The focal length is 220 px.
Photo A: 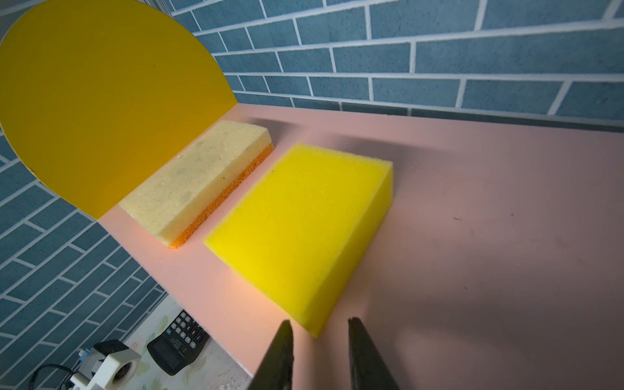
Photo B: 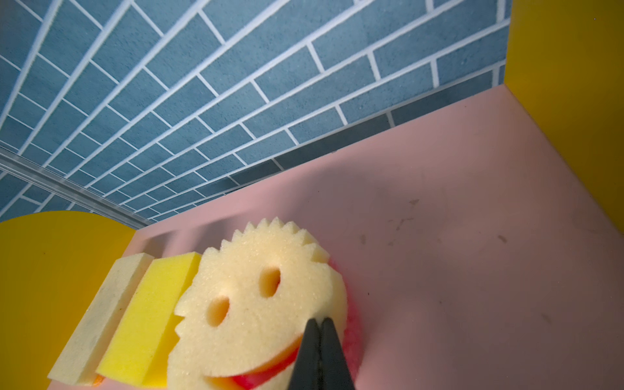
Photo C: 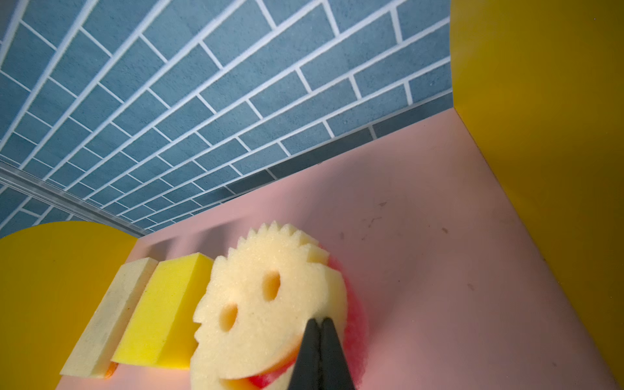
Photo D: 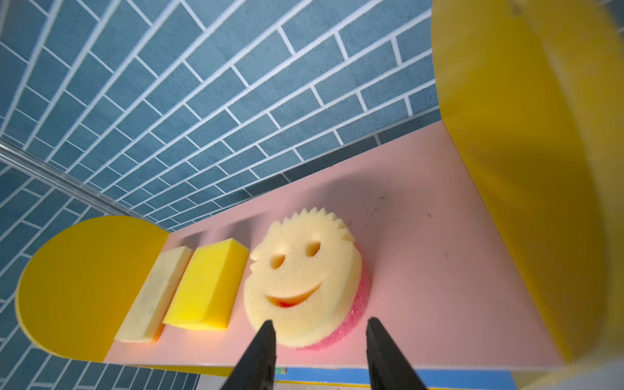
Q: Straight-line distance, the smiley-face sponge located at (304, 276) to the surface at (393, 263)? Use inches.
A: 2.8 inches
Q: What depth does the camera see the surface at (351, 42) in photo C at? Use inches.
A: 10.4 inches
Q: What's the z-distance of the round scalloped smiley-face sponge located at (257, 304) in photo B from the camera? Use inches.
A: 4.0 inches
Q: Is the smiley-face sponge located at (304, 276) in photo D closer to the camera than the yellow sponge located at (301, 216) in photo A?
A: no
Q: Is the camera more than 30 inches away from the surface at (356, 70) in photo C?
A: no
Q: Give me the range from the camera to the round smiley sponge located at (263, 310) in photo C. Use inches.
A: 4.2 inches
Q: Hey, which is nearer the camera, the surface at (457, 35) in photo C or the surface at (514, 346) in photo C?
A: the surface at (514, 346) in photo C
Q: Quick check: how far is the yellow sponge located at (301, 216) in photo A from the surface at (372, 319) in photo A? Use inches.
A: 2.2 inches
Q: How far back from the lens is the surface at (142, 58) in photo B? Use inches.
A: 11.5 inches
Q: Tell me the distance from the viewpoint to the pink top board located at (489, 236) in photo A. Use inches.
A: 4.4 inches
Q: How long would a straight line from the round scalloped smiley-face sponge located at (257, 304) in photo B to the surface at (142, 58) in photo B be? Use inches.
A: 14.1 inches
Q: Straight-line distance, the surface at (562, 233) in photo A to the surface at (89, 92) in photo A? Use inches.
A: 13.3 inches
